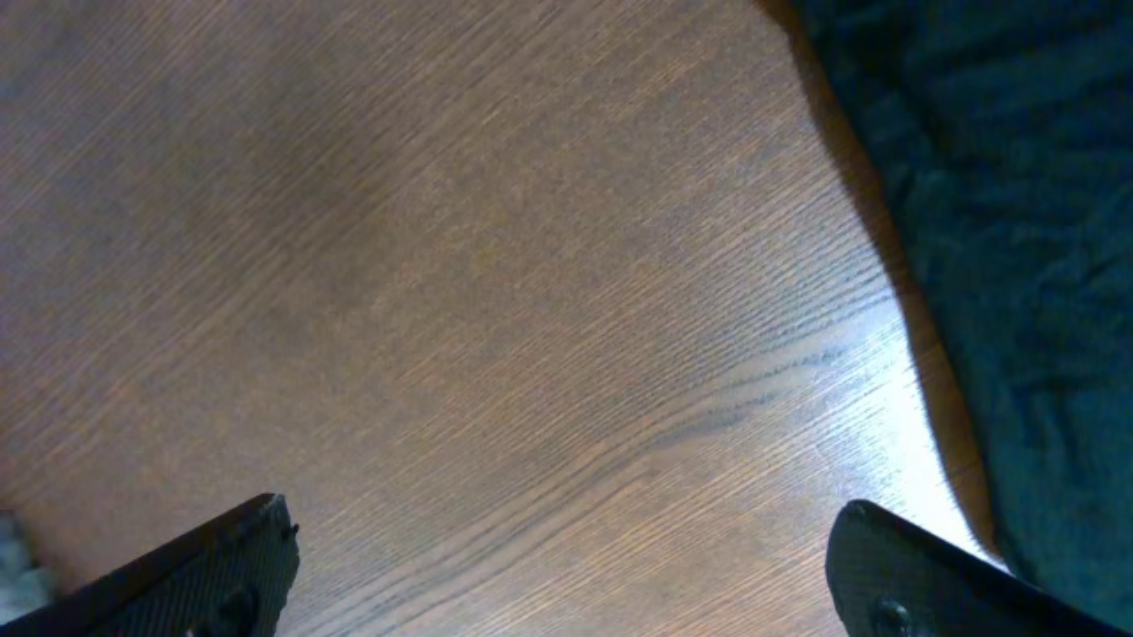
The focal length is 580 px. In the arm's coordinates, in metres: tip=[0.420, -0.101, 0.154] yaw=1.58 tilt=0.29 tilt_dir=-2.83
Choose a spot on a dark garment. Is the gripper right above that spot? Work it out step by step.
Dark garment: pixel (985, 85)
Spot straight below the gripper: (595, 337)
Offset right in the picture ≈ 0.137 m
Offset up in the picture ≈ 0.100 m
Picture right, in the arm's axes = (cos(yaw), sin(yaw)) = (cos(1.58), sin(1.58)) = (-0.009, 1.000)
Picture up, in the arm's axes = (-sin(yaw), cos(yaw)) = (-1.000, -0.009)
Move = offset right · picture right + offset up · picture up = 0.137 · (-0.009, 1.000) + 0.100 · (-1.000, -0.009) = (-0.101, 0.136) m
Goal = tip + move = (0.420, -0.101) + (-0.101, 0.136) = (0.319, 0.035) m
Length of the move = √((-0.101)² + 0.136²) = 0.169 m
Lined up (within 0.02 m)? 0.169 ≥ 0.02, so no
